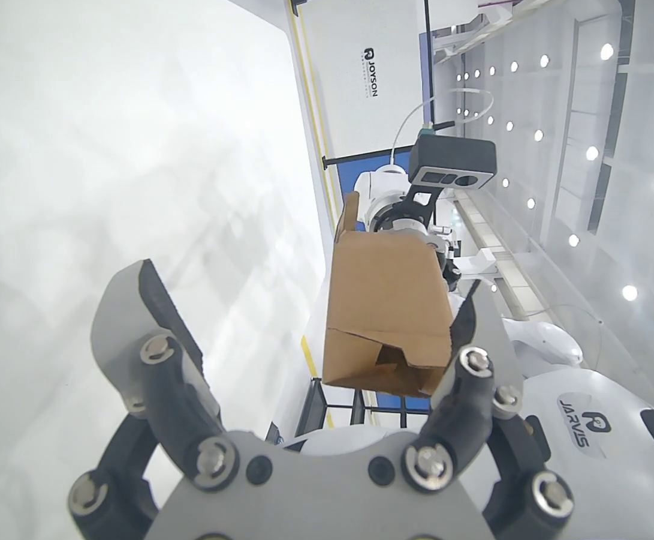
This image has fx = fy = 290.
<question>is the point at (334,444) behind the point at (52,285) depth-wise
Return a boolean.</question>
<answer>true</answer>
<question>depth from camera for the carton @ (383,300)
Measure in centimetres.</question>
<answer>roughly 18.3 cm</answer>
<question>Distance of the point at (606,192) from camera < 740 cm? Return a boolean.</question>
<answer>true</answer>
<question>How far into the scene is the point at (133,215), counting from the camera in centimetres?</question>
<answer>roughly 23.4 cm</answer>
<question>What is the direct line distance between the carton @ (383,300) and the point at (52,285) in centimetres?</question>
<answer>roughly 21.0 cm</answer>
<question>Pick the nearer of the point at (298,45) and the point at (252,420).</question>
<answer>the point at (252,420)</answer>
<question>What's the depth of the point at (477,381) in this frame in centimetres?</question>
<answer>roughly 7.8 cm</answer>
